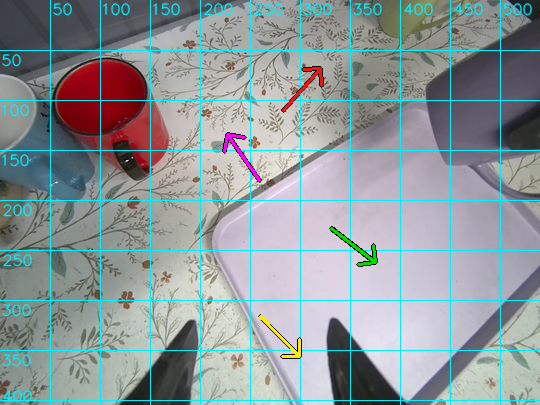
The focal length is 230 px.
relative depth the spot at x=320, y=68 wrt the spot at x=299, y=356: 12.8 cm
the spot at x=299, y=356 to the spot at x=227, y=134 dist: 27.0 cm
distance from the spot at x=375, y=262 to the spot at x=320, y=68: 28.9 cm
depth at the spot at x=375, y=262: 28.2 cm
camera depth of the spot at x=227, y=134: 31.8 cm
